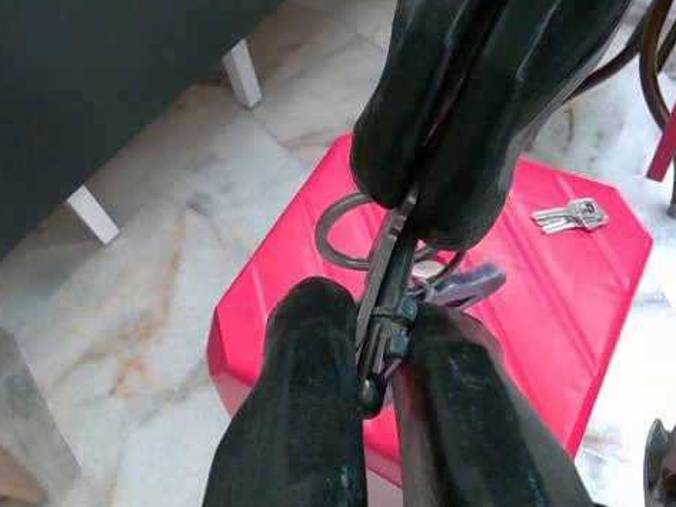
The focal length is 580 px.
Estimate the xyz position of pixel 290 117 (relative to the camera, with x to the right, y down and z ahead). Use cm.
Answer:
(-9.2, -26.2, 113.5)

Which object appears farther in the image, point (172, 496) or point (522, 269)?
point (172, 496)

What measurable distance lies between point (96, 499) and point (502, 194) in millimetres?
860

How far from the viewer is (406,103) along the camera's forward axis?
0.08m

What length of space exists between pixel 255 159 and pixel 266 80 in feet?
0.70

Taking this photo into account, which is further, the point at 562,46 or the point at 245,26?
the point at 245,26

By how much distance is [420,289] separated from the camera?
11.1 centimetres

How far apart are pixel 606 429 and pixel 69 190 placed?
31.12 inches

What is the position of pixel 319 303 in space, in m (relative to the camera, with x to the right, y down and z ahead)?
(-0.003, 0.008, 0.087)

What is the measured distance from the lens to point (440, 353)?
0.07 m

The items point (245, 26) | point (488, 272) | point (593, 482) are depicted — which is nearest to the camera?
point (488, 272)

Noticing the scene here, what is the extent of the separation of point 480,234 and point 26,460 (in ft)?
3.05

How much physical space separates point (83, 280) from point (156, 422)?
30.5 cm

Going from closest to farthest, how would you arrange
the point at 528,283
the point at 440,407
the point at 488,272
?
the point at 440,407, the point at 488,272, the point at 528,283

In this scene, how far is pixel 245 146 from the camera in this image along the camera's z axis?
1109 mm

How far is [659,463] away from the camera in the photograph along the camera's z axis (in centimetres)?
40.9

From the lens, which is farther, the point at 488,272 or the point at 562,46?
the point at 488,272

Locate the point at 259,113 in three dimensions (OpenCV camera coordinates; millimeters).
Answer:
(-155, -275, 1154)

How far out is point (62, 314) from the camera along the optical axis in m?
0.95

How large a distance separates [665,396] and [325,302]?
826mm

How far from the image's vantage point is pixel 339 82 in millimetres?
1173

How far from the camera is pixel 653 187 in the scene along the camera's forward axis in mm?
950

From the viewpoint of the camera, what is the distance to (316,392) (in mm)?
67
